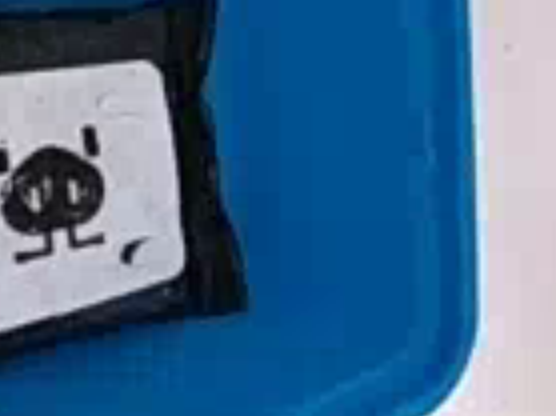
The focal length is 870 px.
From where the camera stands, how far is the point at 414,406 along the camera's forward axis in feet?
0.705

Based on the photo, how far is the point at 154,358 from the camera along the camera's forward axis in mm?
224

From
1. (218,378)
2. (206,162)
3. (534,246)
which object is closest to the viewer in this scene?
(218,378)

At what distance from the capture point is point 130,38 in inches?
9.30

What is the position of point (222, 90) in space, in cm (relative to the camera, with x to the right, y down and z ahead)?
(-1.6, -3.4, 24.9)

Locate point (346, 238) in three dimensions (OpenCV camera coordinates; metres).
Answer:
(0.018, 0.008, 0.229)

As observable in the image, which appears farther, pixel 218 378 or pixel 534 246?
pixel 534 246

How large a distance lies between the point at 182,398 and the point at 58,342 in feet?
0.142

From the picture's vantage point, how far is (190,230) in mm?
250

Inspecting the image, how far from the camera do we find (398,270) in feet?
0.722

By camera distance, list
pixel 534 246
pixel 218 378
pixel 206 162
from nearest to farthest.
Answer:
1. pixel 218 378
2. pixel 206 162
3. pixel 534 246

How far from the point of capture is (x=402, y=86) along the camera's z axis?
21.0cm

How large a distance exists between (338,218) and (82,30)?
8.4cm

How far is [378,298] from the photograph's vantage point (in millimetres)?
226

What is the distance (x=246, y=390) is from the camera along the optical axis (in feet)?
0.687

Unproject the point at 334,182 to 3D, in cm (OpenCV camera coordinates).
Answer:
(1.5, -0.7, 22.9)

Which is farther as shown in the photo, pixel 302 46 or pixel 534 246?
pixel 534 246

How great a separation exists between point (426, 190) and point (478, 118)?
0.418 ft

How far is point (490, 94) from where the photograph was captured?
1.090ft

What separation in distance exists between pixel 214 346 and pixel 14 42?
93 millimetres

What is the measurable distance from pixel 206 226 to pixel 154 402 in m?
0.063
